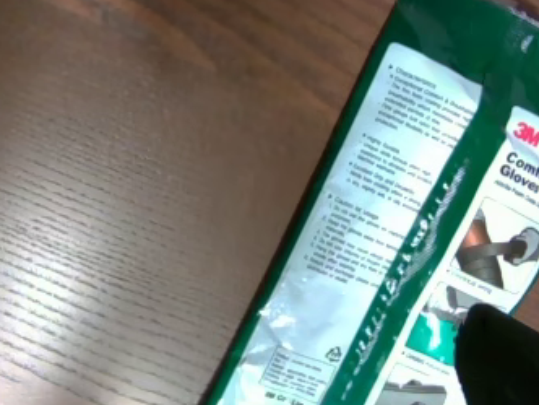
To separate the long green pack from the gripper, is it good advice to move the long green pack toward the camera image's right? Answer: yes
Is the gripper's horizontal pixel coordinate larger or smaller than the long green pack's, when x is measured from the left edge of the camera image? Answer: smaller
